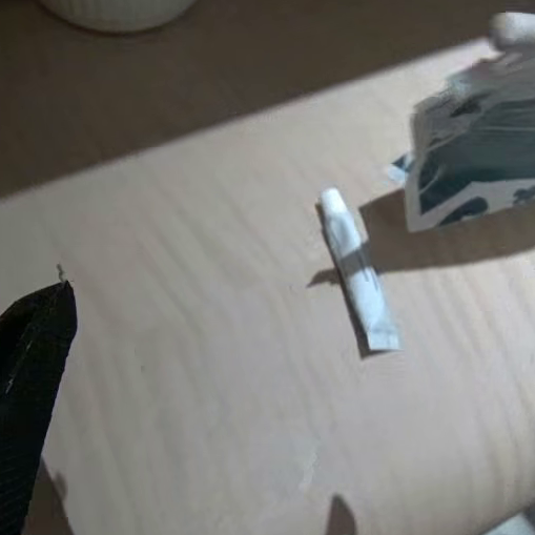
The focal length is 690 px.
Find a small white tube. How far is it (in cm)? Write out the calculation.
Location: (361, 287)
Edges: (328, 189), (385, 352)
Size in pixels = √((385 - 328)² + (352 - 189)²) = 173 px
Real size ≈ 7.5 cm
Distance from the camera = focal length × real size / size in pixels = 690 × 7.5 / 173 = 29.9 cm
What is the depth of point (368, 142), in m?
0.317
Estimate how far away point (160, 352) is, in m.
0.265
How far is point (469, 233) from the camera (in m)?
0.307
